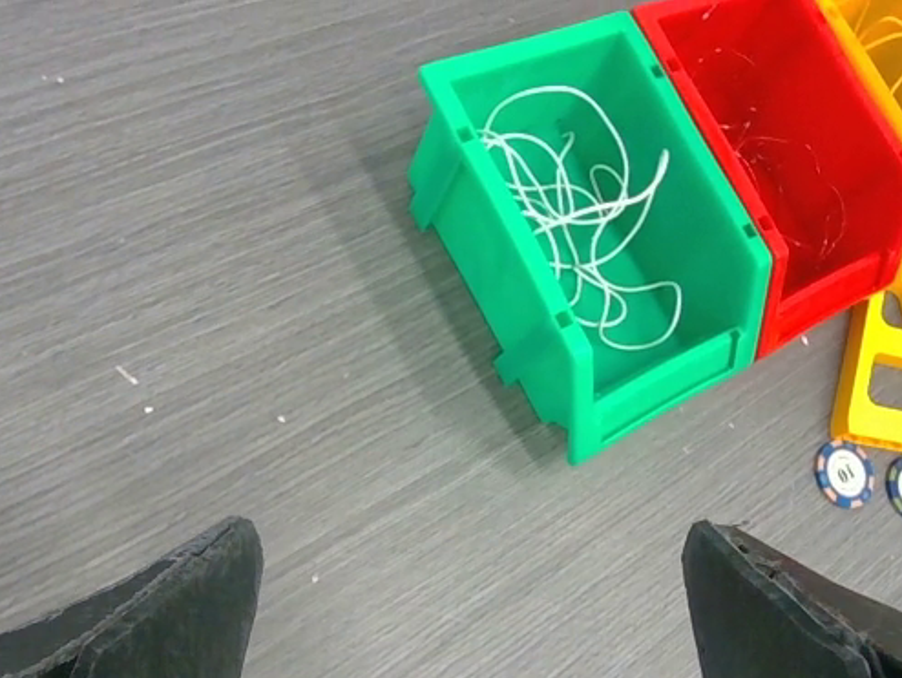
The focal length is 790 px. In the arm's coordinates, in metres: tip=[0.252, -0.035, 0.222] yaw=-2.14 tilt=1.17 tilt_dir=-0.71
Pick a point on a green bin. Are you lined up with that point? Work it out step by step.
Green bin: pixel (455, 172)
Spot straight below the gripper: (338, 605)
Gap right in the image ≈ 0.033 m
Gap up in the image ≈ 0.185 m
Image right, in the arm's axes = (cos(yaw), sin(yaw)) = (cos(-2.14), sin(-2.14)) = (-0.539, -0.842)
Image up, in the arm's axes = (-sin(yaw), cos(yaw)) = (0.842, -0.539)
Move = gap right × image right + gap up × image up = 0.033 × (-0.539, -0.842) + 0.185 × (0.842, -0.539) = (0.138, -0.128) m
New position = tip + move = (0.252, -0.035) + (0.138, -0.128) = (0.390, -0.163) m
Length of the move = √(0.138² + (-0.128)²) = 0.188 m
Lined up (within 0.02 m)? 0.188 ≥ 0.02, so no
